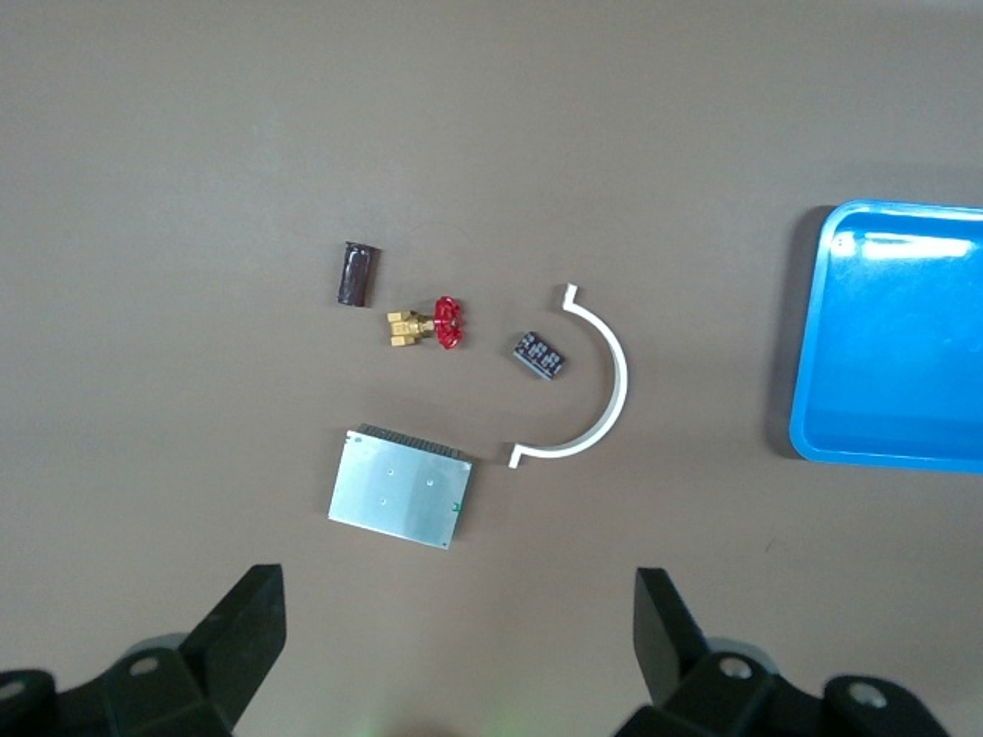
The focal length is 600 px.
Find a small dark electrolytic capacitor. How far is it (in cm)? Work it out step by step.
Location: (360, 257)
Edge pixels: (348, 305), (363, 244)
Apparent span = sqrt((363 - 348)**2 + (305 - 244)**2) = 63 px
Actual span ~ 6.3 cm
Distance from the camera = focal length * actual span / apparent span = 600 * 6.3 / 63 = 60.0 cm
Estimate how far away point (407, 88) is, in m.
0.581
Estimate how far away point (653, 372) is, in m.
0.626
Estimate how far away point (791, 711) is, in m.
0.100
